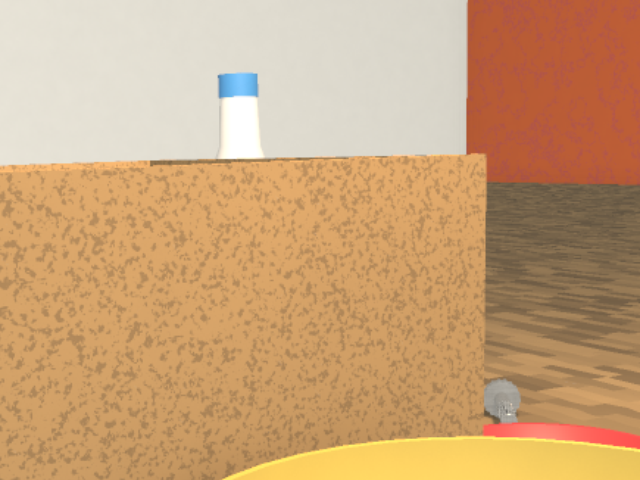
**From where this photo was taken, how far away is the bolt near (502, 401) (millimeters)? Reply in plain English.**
The bolt near (502, 401) lies at roughly 639 mm from the camera.

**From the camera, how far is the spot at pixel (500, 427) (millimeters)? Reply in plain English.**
The depth of the spot at pixel (500, 427) is 552 mm.

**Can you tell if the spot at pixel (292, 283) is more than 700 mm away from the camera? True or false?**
False

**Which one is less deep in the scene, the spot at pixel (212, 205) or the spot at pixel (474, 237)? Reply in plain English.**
When the spot at pixel (212, 205) and the spot at pixel (474, 237) are compared by distance to the camera, the closer is the spot at pixel (212, 205).

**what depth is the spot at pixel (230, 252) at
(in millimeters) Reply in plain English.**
The spot at pixel (230, 252) lies at roughly 342 mm from the camera.

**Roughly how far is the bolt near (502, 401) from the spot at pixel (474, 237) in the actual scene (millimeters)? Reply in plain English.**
The estimated distance from the spot at pixel (474, 237) to the bolt near (502, 401) is 251 mm.

